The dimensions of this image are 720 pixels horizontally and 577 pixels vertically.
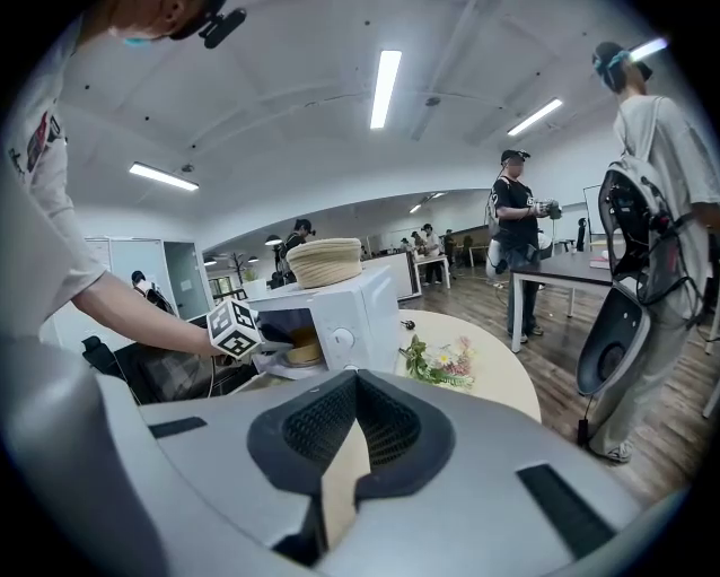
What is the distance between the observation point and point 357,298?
0.264 m

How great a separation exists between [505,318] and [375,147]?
3.819 metres

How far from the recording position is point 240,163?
2.786 meters

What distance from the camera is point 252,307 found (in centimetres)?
41.2

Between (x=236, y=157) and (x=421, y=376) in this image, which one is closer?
(x=421, y=376)

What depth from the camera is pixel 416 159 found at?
9.772 ft

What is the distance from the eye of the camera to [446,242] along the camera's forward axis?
5.184 m

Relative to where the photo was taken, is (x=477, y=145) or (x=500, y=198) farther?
(x=477, y=145)

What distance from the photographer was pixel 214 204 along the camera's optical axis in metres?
2.960

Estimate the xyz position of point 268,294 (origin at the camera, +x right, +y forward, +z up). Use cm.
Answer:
(-25.3, 43.5, -1.6)

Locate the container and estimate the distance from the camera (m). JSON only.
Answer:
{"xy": [301, 351], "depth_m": 0.418}

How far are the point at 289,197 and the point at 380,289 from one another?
3563 mm

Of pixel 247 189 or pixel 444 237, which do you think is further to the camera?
pixel 444 237

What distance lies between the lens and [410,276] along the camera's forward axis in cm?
342.4

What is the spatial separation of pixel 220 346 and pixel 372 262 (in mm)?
3218

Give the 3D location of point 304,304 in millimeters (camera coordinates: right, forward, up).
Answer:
(-115, 341, -33)

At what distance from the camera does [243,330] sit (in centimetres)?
25.1

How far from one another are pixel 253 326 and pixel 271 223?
11.683ft
